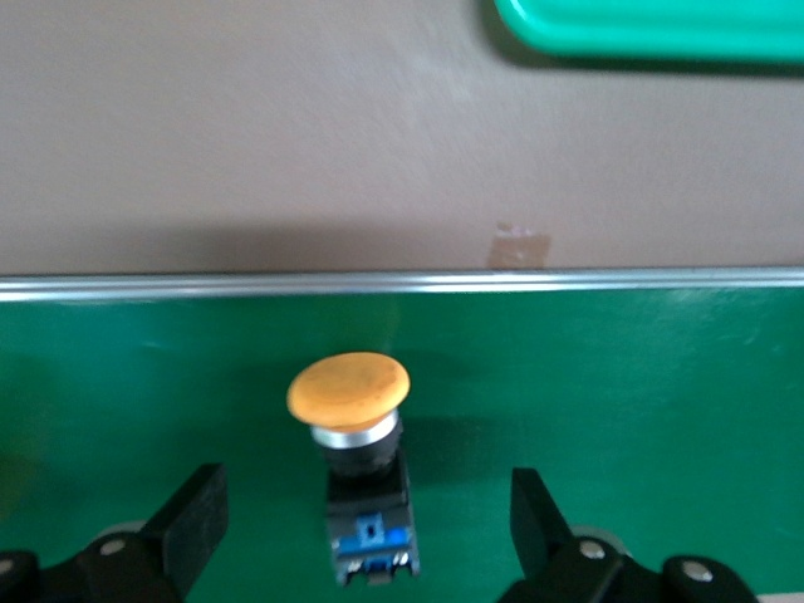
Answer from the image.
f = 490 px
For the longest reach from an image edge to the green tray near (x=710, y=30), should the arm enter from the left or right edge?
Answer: left
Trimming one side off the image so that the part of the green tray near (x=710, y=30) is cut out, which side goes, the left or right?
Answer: right
